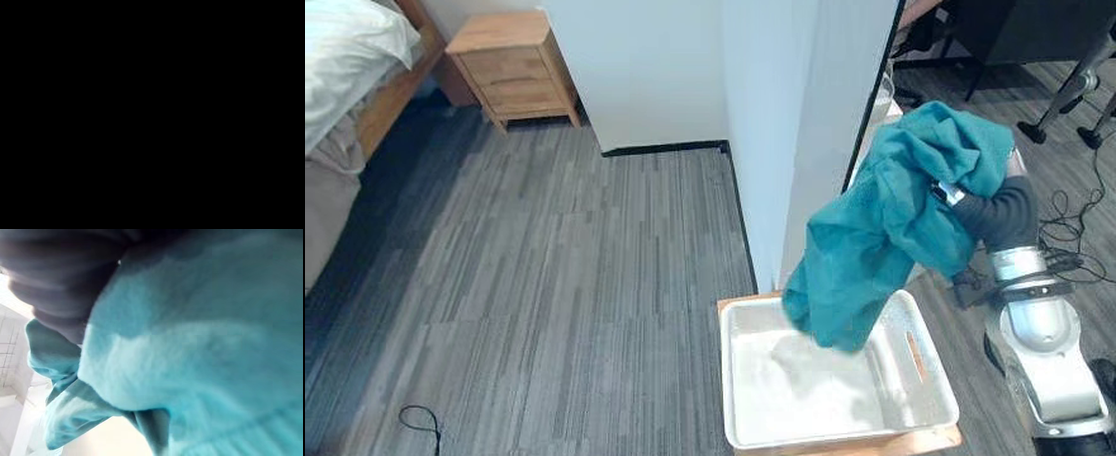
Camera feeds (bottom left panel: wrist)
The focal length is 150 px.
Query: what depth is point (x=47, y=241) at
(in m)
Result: 0.042 meters.
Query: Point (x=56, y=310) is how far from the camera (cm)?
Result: 6.6 centimeters.
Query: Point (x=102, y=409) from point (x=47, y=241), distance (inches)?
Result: 3.0 inches.
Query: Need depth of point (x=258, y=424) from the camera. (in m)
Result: 0.046 meters.
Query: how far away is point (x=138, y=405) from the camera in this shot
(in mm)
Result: 70 millimeters.
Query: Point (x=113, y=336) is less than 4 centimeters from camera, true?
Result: No.
